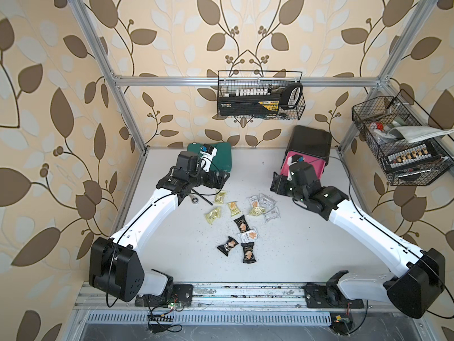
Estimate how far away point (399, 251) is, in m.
0.426
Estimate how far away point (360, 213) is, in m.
0.500
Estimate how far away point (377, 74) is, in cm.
91.5
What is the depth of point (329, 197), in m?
0.544
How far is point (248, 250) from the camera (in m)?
0.837
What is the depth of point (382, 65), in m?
0.892
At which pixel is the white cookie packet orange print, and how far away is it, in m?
(254, 200), 0.993 m
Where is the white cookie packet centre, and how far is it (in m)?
(249, 236), 0.882 m
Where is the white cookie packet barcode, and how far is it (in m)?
(274, 213), 0.950 m
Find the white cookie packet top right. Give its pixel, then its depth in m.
(265, 201), 0.982 m
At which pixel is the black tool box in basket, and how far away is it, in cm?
(243, 102), 83.4 cm
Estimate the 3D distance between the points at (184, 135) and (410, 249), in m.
1.054
